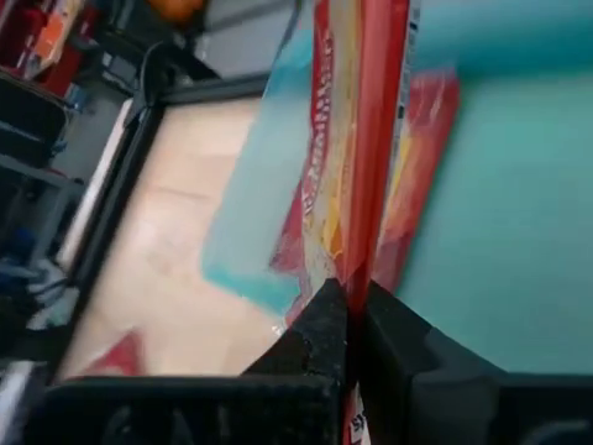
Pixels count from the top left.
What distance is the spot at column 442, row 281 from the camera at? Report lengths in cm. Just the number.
22.7

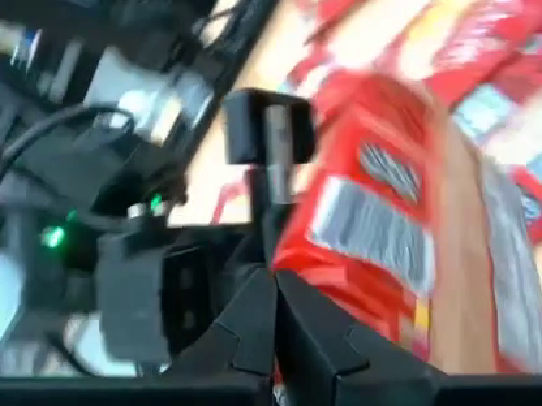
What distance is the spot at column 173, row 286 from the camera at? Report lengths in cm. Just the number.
16.9

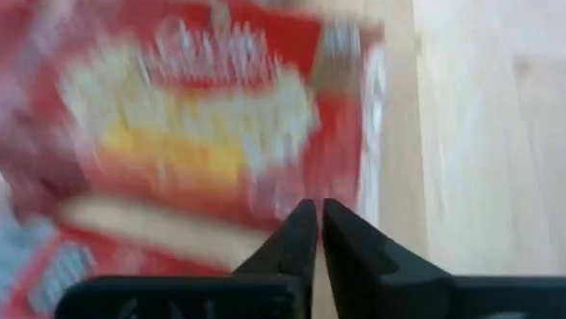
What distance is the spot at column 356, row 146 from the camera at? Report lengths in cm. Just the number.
13.5

